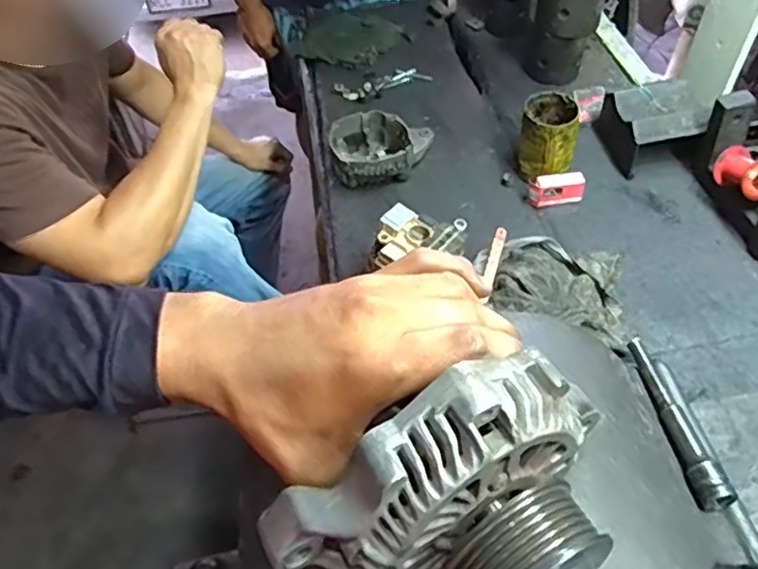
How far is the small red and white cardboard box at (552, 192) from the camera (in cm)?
85.6
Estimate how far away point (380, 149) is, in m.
0.889
